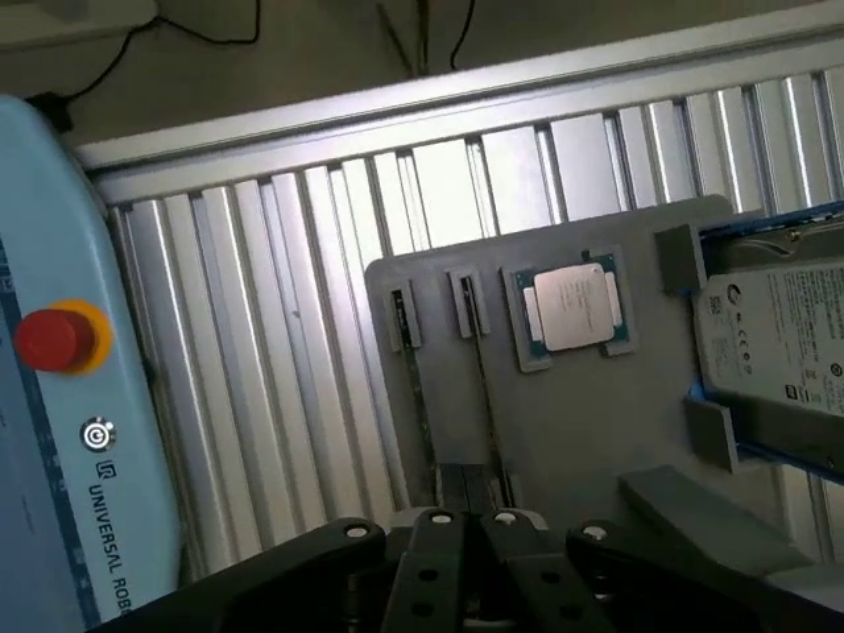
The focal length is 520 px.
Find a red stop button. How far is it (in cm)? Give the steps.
Pixel: (54, 339)
Edges: (54, 309), (54, 371)
Size in pixels = 371 - 309 = 62 px
Actual size ≈ 2.8 cm
Distance = focal length · actual size / size in pixels = 520 · 2.8 / 62 = 23.5 cm
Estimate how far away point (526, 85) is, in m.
0.292
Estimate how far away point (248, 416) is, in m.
0.297
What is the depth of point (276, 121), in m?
0.289
